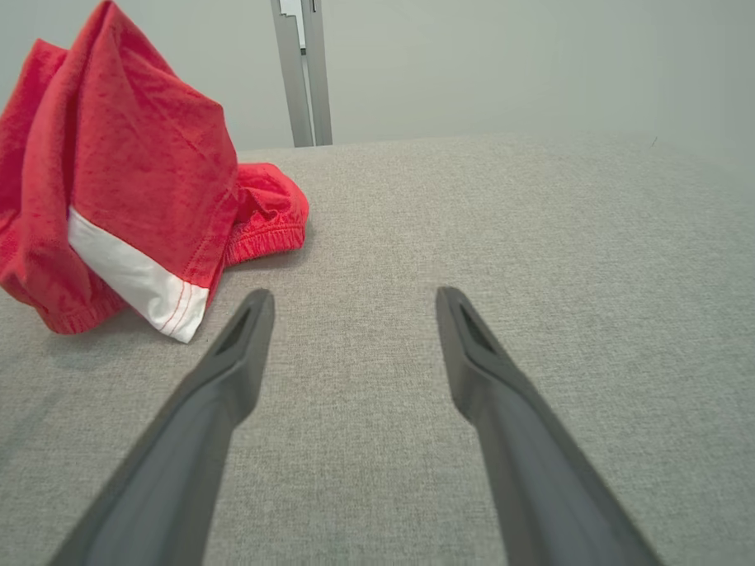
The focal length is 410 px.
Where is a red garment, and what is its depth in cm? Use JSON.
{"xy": [125, 205], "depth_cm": 21.0}
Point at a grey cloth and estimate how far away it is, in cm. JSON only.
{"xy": [672, 303], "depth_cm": 24.1}
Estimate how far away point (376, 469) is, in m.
0.184
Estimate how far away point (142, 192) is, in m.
0.216
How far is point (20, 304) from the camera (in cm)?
27.4
